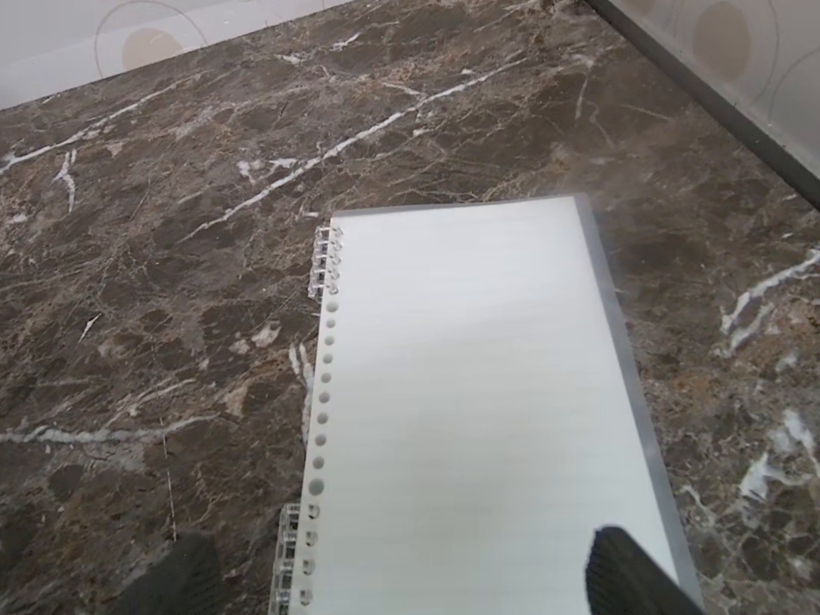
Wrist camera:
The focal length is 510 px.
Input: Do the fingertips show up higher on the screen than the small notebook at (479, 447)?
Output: no
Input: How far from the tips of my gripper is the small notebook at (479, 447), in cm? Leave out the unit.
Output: 13.3
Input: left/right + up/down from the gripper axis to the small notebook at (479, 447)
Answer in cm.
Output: 3.2 to the right, 7.8 down
